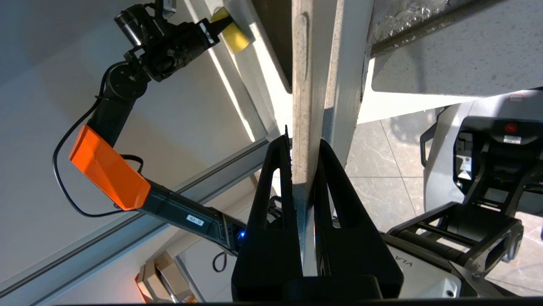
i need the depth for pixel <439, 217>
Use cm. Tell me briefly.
Seen from the camera, pixel <439, 217> lies at a depth of 77.1 cm.
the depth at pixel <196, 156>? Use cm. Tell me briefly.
Relative to the camera, pixel <196, 156> sits at a depth of 69.7 cm.
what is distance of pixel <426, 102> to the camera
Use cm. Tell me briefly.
In this image, the depth of pixel <426, 102> is roughly 39.1 cm.
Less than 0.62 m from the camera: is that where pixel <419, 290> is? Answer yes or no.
yes
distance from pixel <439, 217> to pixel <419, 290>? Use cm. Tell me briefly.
The distance of pixel <439, 217> from pixel <419, 290> is about 41.2 cm.
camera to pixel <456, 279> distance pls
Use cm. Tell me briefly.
The distance from the camera to pixel <456, 279> is 45.7 cm.
